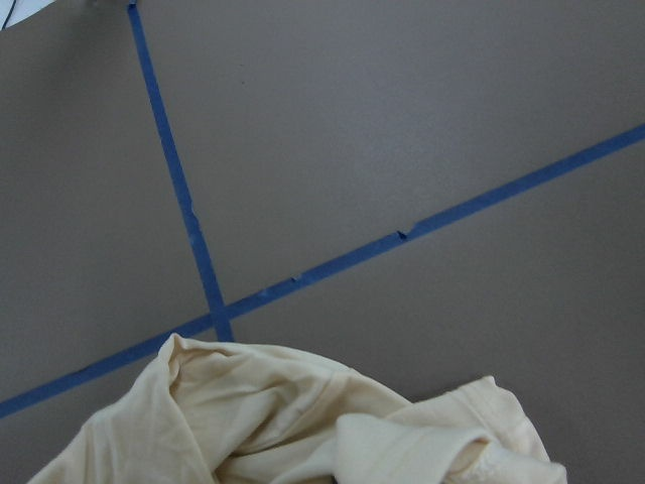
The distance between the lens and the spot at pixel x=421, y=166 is 31.6 centimeters.
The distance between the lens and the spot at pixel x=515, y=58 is 34.5 centimeters.
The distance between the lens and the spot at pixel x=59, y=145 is 39.0 centimeters.
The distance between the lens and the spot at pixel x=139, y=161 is 36.6 centimeters.
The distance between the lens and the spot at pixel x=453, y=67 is 35.2 centimeters.
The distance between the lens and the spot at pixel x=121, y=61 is 42.7 centimeters.
